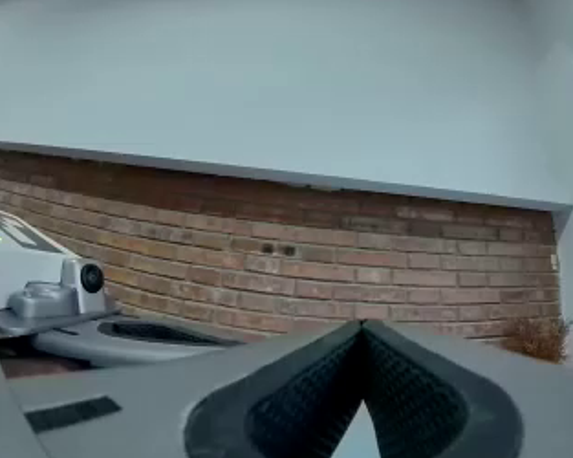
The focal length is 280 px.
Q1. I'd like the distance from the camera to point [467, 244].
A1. 86.7cm

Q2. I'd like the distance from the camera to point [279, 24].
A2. 103.8cm

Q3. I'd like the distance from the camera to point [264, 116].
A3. 92.3cm

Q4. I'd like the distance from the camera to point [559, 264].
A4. 78.1cm

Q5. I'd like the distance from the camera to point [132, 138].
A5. 96.4cm

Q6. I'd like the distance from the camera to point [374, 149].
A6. 84.7cm

